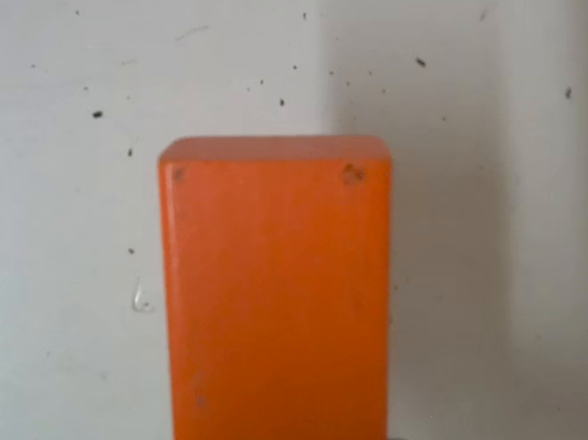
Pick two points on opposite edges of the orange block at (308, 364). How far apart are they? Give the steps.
Real size ≈ 2.9 cm
Edges: (171, 364), (386, 364)
Size in pixels = 386 - 171 = 215 px
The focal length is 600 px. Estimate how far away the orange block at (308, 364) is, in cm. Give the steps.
Distance from the camera = focal length × real size / size in pixels = 600 × 2.9 / 215 = 8.1 cm
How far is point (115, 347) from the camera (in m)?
0.14
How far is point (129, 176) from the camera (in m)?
0.13
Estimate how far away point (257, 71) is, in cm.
13.5
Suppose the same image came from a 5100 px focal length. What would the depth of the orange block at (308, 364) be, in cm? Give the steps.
Distance from the camera = focal length × real size / size in pixels = 5100 × 2.9 / 215 = 68.8 cm
